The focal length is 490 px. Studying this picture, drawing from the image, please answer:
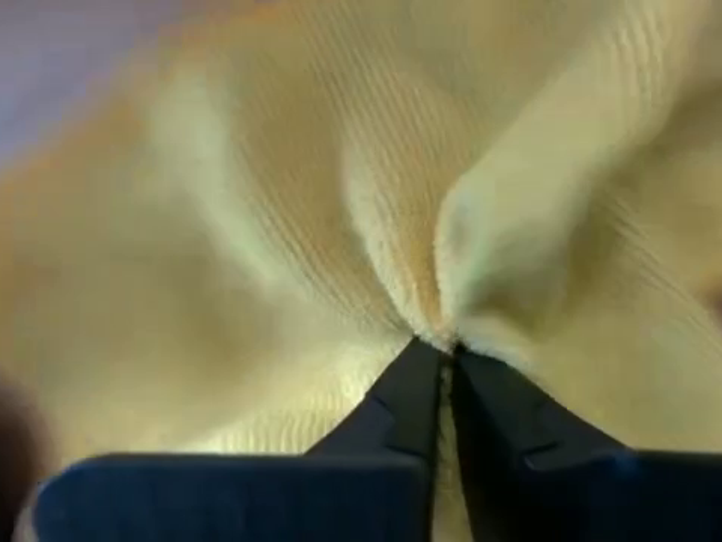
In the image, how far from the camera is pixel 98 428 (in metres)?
0.138

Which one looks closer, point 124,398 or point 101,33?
point 101,33

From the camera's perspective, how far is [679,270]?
0.367 ft

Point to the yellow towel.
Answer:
(442,307)

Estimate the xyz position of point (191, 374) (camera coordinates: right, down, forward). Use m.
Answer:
(-0.044, 0.027, 0.131)

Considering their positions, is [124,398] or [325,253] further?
[124,398]

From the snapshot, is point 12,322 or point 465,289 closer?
point 465,289

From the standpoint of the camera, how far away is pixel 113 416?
5.38 inches

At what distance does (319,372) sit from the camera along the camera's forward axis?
0.393 feet

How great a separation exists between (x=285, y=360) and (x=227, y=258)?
2.9 centimetres

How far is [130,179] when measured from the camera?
11.8 cm

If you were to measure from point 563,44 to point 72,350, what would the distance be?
0.140 metres

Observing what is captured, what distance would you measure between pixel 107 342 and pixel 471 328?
3.70 inches

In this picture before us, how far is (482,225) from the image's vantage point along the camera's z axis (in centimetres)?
10.5

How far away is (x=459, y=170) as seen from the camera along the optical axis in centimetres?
10.8

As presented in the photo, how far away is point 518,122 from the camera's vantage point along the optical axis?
0.105 metres

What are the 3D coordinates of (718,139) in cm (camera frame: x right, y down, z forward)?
(8.2, -3.0, 10.4)

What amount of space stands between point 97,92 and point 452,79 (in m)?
0.077
